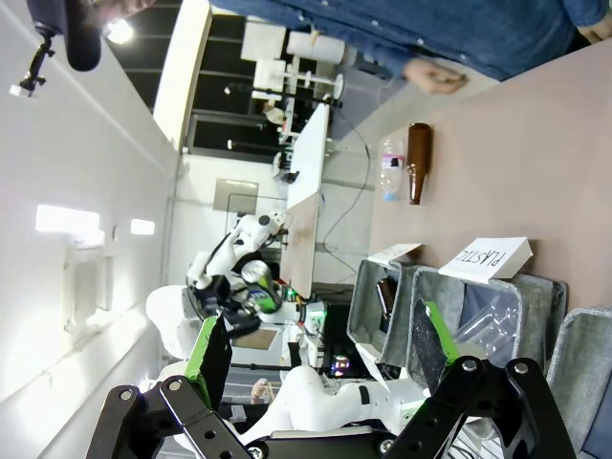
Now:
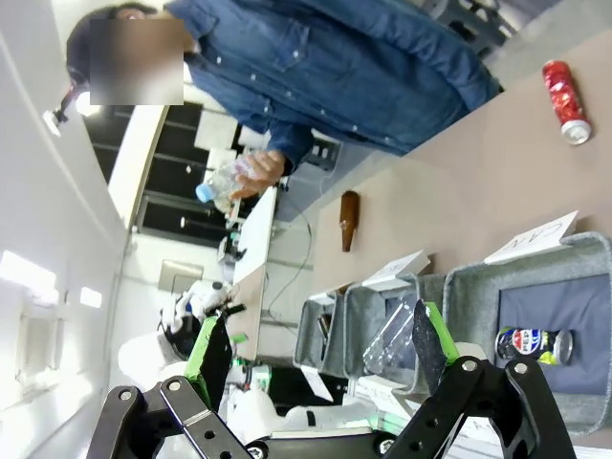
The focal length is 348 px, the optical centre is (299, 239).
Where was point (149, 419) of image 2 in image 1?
on the gripper
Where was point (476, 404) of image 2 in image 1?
on the gripper
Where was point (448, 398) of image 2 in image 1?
on the gripper
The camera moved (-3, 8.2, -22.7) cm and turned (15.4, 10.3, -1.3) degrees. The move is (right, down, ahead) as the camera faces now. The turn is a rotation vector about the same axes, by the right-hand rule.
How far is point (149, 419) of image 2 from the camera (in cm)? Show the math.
Same point in image 1: it moves with the camera, so can't triangulate
Depth by eye ~ 9.2 cm
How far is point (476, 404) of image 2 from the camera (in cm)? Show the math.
Same point in image 1: it moves with the camera, so can't triangulate
Depth by eye ~ 8.9 cm
